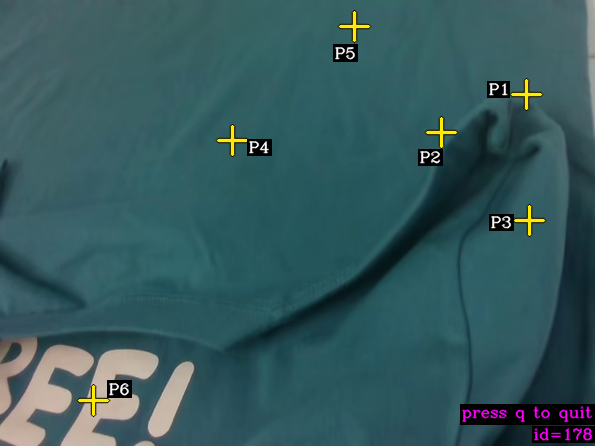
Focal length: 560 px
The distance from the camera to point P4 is 34.2 cm.
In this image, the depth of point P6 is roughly 27.8 cm.
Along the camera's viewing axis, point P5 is 35.7 cm out.
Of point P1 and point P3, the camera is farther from point P1.
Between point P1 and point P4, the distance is 16.5 cm.
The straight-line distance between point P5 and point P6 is 26.3 cm.
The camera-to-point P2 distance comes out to 28.9 cm.
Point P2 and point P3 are 7.8 cm apart.
